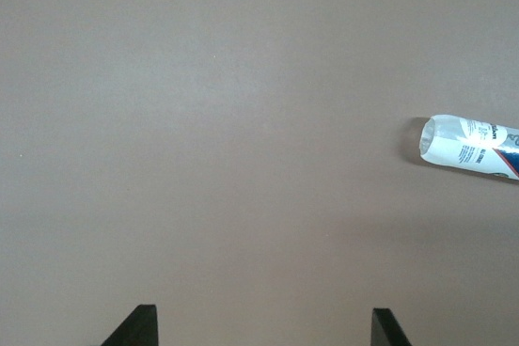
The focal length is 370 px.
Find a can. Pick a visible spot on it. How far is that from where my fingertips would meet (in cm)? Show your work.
Where the fingertips would meet: at (265, 328), depth ≈ 16.4 cm
Can: at (465, 144), depth ≈ 51.9 cm
Ahead = object depth - fingertip depth = 51.9 - 16.4 = 35.5 cm
Right of the fingertips ≈ 26.5 cm
Down from the fingertips ≈ -12.9 cm
Distance = √(ahead² + right² + down²) = √(35.5² + 26.5² + (-12.9)²) = 46.1 cm
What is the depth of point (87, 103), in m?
0.61
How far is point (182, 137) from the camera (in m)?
0.61
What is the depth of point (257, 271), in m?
0.65
